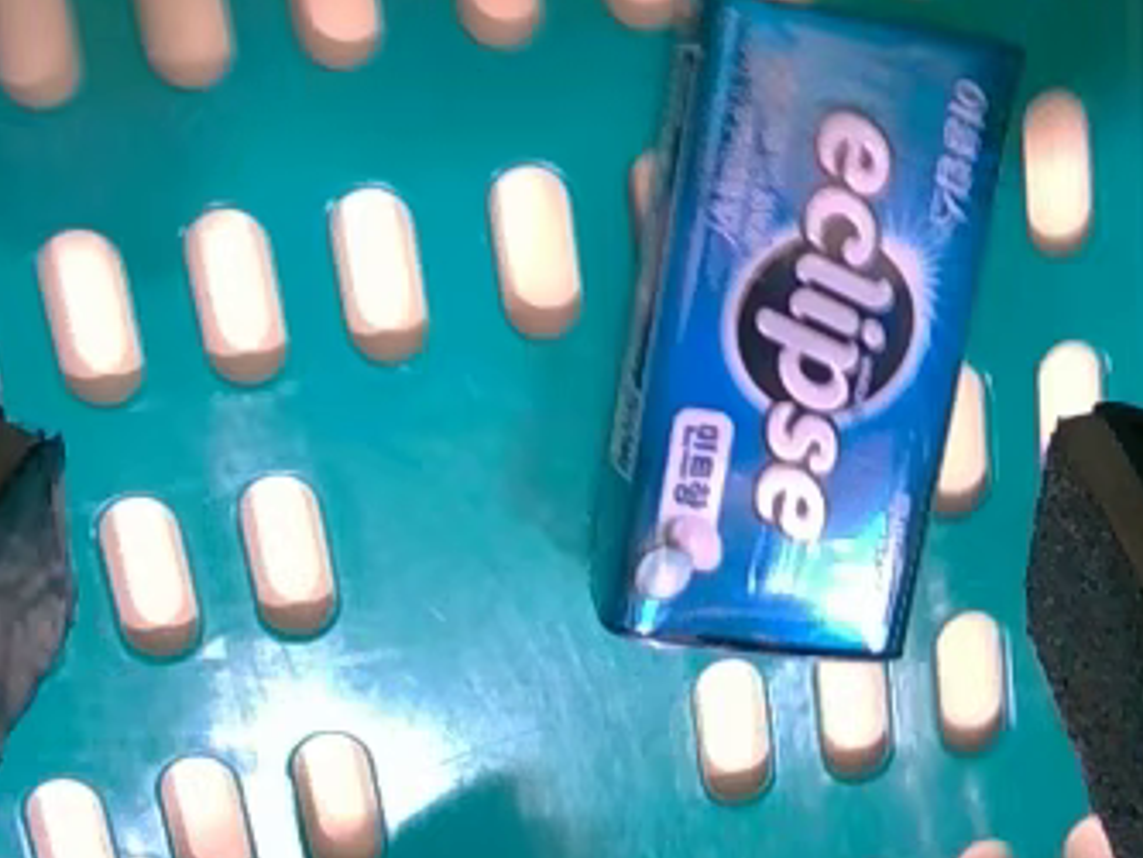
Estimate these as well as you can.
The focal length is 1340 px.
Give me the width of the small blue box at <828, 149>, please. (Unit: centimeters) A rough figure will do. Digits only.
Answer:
4
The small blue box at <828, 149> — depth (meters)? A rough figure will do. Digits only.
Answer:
0.16
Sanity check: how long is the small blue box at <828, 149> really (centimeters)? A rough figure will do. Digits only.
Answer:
8
